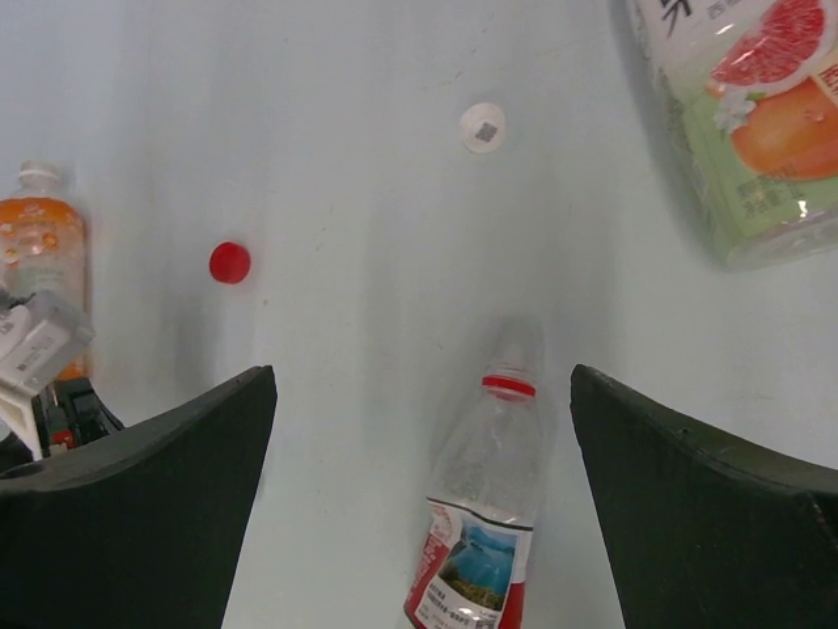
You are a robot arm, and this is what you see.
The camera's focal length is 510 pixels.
Prompt: If the small round white plastic cap located at (481,123) is tapped gently on its right side as the camera sees it, so it shifts a bit, are the orange-liquid bottle located at (42,229) and the small round white plastic cap located at (481,123) further apart or closer together afterwards?
Response: closer together

Prompt: If you rotated this photo by 180 degrees, would the small round white plastic cap located at (481,123) be the higher of the two, compared with the red cap located at (231,258)?
Response: no

Prompt: Is `depth(the label located at (473,564)) - depth(the orange-liquid bottle located at (42,229))` positive or negative?
Response: negative

Prompt: If the orange-liquid bottle located at (42,229) were packed so it is in the same image column as the label located at (473,564), would that mean pushing it left?
Response: no

Prompt: Would the left-right distance between the label located at (473,564) and the red cap located at (231,258) start shrinking if the label located at (473,564) rolled toward the right of the picture?
Response: no

Prompt: As the wrist camera sees it, which direction, right or left, brings the gripper toward contact with the red cap located at (231,258)?
Response: left

